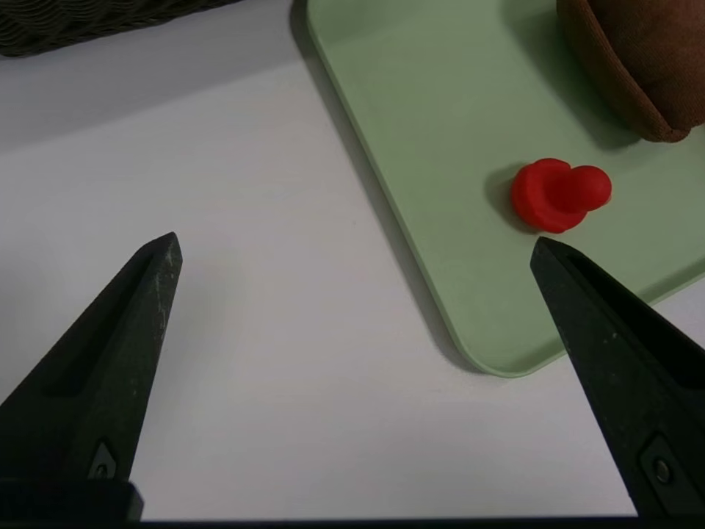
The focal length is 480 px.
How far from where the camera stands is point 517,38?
33.2 cm

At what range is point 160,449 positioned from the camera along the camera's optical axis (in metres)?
0.23

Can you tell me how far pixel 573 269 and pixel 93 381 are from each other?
0.10 m

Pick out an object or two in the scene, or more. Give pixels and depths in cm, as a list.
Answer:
- rolled dark brown towel [659,62]: 29.0 cm
- small red toy [557,193]: 28.2 cm

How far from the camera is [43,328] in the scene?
22.5 cm

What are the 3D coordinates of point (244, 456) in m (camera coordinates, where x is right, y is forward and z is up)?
(-0.056, 0.238, -0.098)

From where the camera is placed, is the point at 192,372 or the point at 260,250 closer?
the point at 192,372

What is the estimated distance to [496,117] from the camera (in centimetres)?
31.4

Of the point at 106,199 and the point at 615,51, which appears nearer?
the point at 106,199

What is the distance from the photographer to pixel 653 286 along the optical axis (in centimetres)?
31.8

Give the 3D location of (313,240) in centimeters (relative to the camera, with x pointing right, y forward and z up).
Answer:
(-2.2, 26.9, 1.4)

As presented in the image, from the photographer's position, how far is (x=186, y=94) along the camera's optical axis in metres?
0.27

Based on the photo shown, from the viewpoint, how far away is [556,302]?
0.377 feet

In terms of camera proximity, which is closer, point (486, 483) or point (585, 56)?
point (486, 483)

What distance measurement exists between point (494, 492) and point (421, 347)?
0.09 metres

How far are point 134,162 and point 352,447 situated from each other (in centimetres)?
19.5

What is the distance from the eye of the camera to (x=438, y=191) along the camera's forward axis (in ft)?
0.96

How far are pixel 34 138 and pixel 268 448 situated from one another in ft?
0.68
